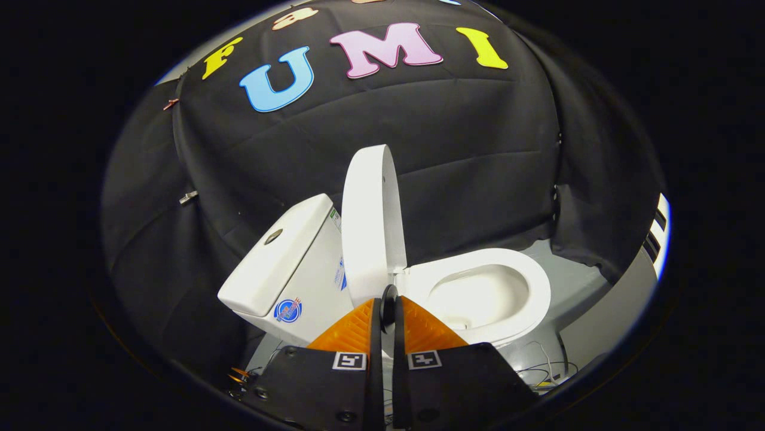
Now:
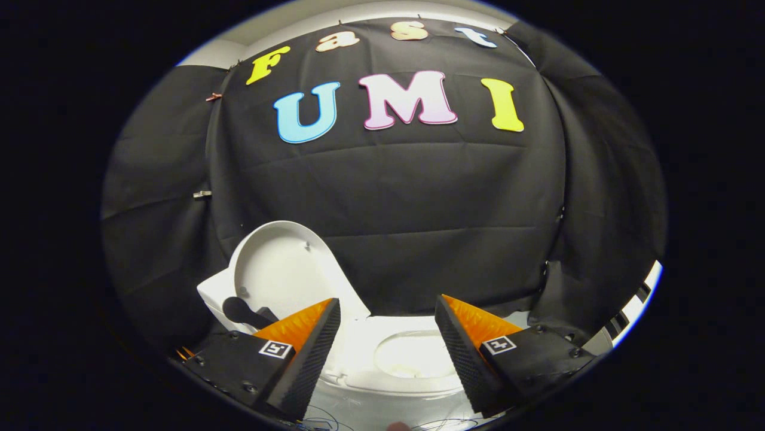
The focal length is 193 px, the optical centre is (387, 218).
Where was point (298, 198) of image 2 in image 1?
[294, 163]
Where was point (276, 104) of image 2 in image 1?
[242, 82]
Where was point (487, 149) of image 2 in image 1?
[479, 83]
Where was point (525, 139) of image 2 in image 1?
[511, 75]
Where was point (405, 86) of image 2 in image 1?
[381, 37]
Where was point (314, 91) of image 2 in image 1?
[282, 59]
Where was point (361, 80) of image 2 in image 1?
[332, 39]
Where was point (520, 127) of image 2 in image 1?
[504, 65]
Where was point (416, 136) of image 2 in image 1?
[405, 78]
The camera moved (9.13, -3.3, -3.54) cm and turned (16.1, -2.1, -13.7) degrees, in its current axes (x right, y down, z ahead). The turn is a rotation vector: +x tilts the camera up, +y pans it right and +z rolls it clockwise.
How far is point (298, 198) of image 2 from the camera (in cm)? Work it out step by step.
Same point in image 1: (294, 163)
Lens distortion: too large to triangulate
Depth by eye: about 78.3 cm
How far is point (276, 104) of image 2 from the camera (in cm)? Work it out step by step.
Same point in image 1: (242, 82)
Lens distortion: too large to triangulate
Depth by eye: about 64.3 cm
